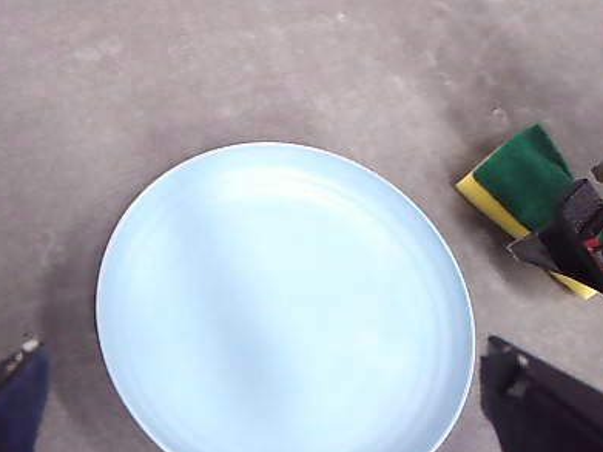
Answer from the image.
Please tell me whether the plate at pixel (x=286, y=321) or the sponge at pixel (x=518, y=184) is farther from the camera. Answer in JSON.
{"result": "sponge"}
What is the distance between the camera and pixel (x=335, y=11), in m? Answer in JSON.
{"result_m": 0.526}
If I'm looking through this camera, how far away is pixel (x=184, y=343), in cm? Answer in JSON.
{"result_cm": 36.6}
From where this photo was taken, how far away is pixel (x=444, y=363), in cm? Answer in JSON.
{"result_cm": 38.8}
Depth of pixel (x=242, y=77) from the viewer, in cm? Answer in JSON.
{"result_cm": 47.3}
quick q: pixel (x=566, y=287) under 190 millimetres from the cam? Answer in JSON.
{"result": false}
